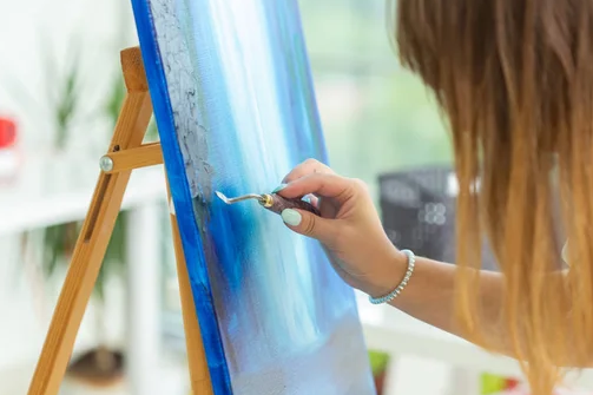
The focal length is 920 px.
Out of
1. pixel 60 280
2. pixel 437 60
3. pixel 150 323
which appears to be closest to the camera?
pixel 437 60

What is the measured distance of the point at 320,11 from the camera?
314cm

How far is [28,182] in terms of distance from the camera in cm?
181

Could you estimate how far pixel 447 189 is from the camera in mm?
2138

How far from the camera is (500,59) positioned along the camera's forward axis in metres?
0.82

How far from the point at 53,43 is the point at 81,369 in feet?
3.05

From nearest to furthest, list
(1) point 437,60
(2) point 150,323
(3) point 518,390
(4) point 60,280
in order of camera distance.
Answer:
1. (1) point 437,60
2. (3) point 518,390
3. (2) point 150,323
4. (4) point 60,280

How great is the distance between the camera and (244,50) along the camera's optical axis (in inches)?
39.7

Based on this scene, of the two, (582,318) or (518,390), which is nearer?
(582,318)

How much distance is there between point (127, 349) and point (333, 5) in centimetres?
148

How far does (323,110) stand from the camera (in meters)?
3.22

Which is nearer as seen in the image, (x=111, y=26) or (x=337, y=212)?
(x=337, y=212)

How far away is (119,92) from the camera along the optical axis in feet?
8.31

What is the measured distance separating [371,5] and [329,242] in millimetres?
2255

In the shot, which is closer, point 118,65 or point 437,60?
point 437,60

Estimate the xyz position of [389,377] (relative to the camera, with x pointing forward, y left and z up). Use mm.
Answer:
(2248, -225, -437)

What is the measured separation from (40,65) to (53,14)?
17 centimetres

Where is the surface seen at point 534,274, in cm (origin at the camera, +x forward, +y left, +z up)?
(85, -22, -7)

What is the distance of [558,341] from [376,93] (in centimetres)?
230

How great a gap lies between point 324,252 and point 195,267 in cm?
30

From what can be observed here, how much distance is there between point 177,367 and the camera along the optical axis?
2.95 metres

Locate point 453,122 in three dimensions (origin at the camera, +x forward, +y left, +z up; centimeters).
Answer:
(86, -15, 7)

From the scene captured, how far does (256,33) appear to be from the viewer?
41.5 inches
